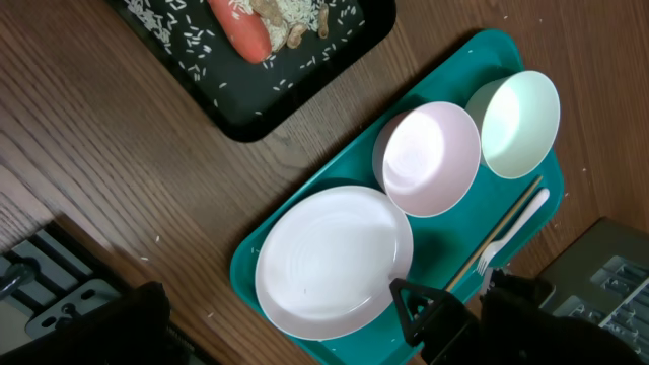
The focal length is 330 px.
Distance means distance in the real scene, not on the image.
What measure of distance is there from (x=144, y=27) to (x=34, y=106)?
10.1 centimetres

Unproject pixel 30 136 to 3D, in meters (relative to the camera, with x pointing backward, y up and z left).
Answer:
(-0.251, 0.036, 0.226)

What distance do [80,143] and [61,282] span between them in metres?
0.115

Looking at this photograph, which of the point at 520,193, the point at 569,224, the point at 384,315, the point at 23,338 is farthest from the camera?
the point at 569,224

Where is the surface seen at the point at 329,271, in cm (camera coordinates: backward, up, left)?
(-38.1, -10.1, -0.5)

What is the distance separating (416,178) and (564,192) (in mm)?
297

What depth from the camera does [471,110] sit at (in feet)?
1.213

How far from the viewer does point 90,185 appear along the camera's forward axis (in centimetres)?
27.4

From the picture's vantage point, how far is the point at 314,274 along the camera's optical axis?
37.5cm

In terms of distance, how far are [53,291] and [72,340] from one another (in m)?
0.276

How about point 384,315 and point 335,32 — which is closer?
point 335,32

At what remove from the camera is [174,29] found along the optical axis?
26.3 cm

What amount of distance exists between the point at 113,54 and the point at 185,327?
0.266 meters

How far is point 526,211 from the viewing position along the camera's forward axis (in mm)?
468

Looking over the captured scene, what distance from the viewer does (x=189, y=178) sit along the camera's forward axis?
30.2 cm

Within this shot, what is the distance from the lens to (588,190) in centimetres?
52.6

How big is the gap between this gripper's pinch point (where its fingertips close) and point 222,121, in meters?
0.236

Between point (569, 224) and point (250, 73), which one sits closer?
point (250, 73)

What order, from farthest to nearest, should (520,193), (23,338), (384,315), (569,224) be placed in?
(569,224) > (520,193) > (384,315) > (23,338)

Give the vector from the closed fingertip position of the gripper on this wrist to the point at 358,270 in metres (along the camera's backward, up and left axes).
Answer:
(-0.300, -0.070, -0.041)

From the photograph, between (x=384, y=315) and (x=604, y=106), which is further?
(x=604, y=106)

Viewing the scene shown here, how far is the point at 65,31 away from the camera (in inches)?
9.48

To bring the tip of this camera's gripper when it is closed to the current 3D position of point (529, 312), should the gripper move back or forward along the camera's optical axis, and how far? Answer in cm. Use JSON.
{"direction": "back", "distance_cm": 2.0}

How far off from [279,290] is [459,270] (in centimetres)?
25.8

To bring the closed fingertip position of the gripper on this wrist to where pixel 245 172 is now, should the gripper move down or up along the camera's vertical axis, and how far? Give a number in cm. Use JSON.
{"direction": "up", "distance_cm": 4.4}

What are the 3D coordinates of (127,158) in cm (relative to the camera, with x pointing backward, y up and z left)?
(-27.9, 2.1, 16.8)

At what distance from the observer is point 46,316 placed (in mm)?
264
